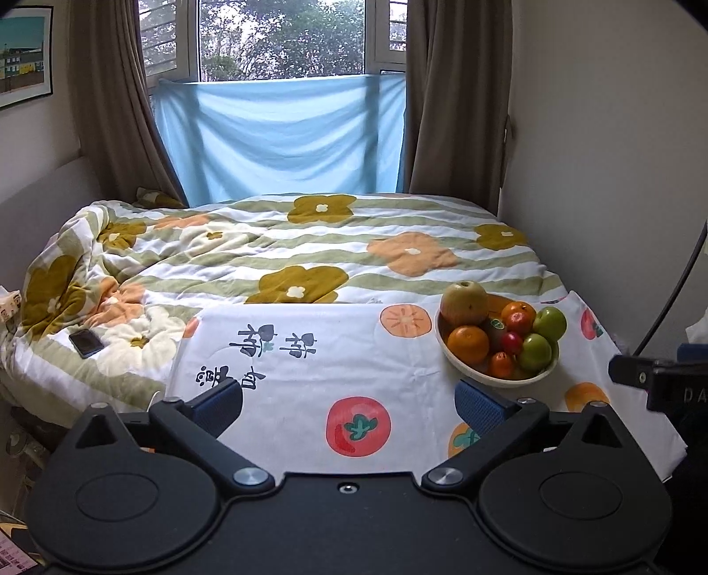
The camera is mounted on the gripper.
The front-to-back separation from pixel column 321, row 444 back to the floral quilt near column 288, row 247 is 752 millimeters.
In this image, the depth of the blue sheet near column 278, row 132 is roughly 1494 millimeters.
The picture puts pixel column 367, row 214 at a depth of 1272 millimeters.
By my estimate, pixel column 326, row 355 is 465 millimeters from the camera.
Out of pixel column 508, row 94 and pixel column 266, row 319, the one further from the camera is pixel column 508, row 94.
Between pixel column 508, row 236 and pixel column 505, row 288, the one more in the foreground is pixel column 505, row 288.
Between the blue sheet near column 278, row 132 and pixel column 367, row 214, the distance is 716 millimeters.
